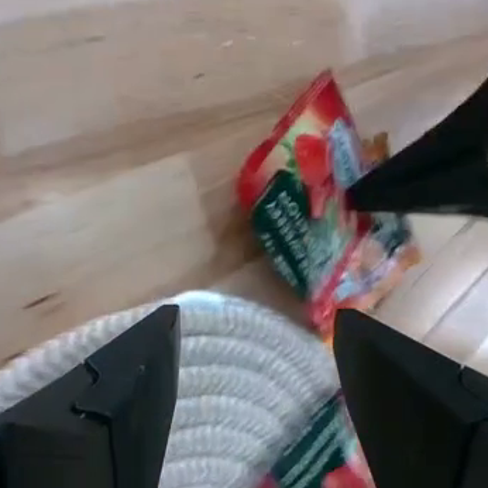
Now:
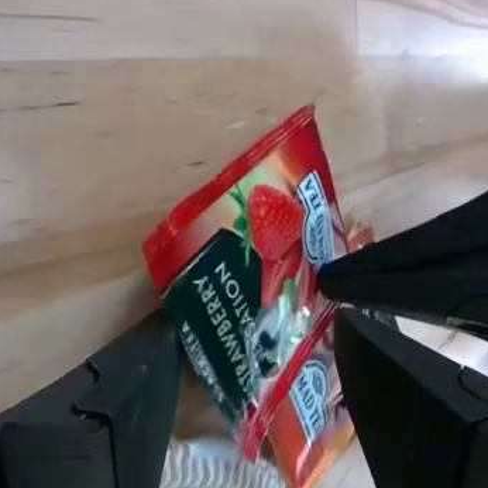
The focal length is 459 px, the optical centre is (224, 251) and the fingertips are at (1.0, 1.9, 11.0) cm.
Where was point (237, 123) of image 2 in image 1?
[227, 42]
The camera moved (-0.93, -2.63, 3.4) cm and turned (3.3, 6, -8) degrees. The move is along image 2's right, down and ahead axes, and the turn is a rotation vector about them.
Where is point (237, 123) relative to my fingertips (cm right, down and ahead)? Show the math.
In image 1: (227, 42)
Lens distortion: small
With the camera's turn undone = (227, 42) rotated by (-3.3, -6, 8) degrees = (206, 72)
Disparity in y = 72 − 123 = -51 px
Pixels from centre = 72 − 251 = -179 px
Depth = (focal length × move down − pixels from centre × move ahead) ÷ disparity = (459 × (-2.63) − (-179) × 3.4) ÷ (-51) = (-1207.17 − (-608.6)) ÷ (-51) = -598.57 ÷ (-51) = 11.7 cm
Right of the camera = (x − centre x) × depth ÷ focal length = (237 − 224) × 11.7 ÷ 459 = 0.3 cm
Down from the camera = (y − centre y) × depth ÷ focal length = (123 − 251) × 11.7 ÷ 459 = -3.3 cm
From the fingertips = (right, down, depth) − fingertips = (0.3, -3.3, 11.7) − (1.0, 1.9, 11.0) = (-0.7, -5.2, 0.7) cm
Between the fingers? no
